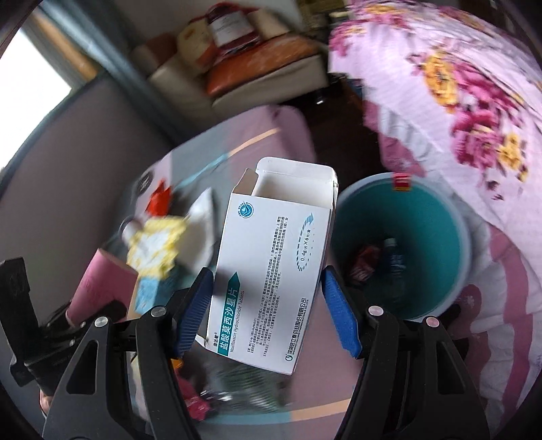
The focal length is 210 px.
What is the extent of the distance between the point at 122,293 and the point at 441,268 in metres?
0.45

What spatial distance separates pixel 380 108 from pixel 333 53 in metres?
0.32

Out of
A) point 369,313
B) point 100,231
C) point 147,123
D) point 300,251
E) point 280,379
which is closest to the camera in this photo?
point 369,313

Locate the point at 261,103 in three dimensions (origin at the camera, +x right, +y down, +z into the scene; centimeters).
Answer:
(-3.6, -63.0, 101.7)

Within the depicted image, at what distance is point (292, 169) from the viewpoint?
136 mm

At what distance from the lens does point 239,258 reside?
0.12 meters

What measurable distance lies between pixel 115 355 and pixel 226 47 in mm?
1417

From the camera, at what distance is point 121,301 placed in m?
0.15

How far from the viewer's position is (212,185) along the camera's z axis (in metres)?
0.35

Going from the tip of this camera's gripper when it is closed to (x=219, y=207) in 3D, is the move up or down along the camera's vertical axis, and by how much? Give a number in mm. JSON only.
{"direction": "up", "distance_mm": 54}

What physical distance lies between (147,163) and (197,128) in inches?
13.92

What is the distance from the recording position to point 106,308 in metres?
0.14

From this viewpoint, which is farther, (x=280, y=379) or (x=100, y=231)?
(x=100, y=231)

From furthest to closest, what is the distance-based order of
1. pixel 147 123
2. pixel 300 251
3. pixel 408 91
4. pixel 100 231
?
pixel 147 123 > pixel 100 231 > pixel 408 91 > pixel 300 251

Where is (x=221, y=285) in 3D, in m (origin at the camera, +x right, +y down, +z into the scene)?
(-0.027, 0.039, 0.116)

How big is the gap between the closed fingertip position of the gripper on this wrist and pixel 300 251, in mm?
31

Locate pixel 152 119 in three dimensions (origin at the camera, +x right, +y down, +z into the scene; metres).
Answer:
(-0.628, -0.541, 0.920)

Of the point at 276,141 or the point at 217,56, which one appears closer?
the point at 276,141

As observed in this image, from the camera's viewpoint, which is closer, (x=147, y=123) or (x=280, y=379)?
(x=280, y=379)

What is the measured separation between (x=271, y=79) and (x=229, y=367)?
113.6 cm

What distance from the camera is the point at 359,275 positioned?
40.0cm

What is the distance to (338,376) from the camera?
6.14 inches

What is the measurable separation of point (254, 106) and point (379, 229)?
95.0 centimetres

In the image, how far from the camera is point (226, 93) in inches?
37.12

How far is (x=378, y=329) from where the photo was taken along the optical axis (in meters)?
0.06

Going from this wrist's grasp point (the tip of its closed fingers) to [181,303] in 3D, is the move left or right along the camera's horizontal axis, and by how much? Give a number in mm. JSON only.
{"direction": "left", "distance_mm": 40}

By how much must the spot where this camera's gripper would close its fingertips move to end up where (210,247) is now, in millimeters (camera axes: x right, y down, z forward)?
(-83, 5, 158)
